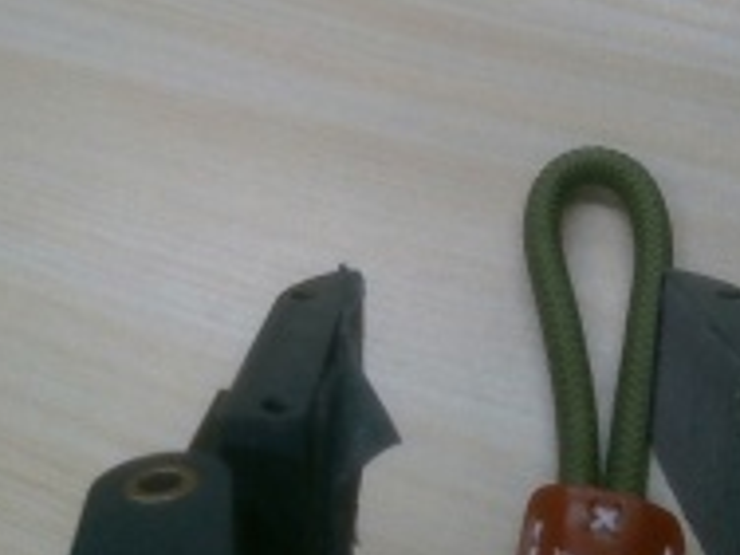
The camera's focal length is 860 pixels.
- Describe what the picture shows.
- A green cord loop with a stitched brown end piece lies on a pale wood-grain surface, with dark gripper jaws at the bottom and right edges.
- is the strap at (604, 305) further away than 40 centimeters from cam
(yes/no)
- No
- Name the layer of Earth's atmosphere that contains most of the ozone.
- The stratosphere
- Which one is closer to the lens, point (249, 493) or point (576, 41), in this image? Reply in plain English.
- It's point (249, 493).
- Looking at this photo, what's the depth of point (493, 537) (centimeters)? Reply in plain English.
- 14.8 centimeters, roughly.
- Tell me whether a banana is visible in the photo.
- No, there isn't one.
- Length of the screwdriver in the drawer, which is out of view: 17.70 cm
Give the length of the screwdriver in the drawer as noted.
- 17.70 cm
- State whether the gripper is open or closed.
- It is open.
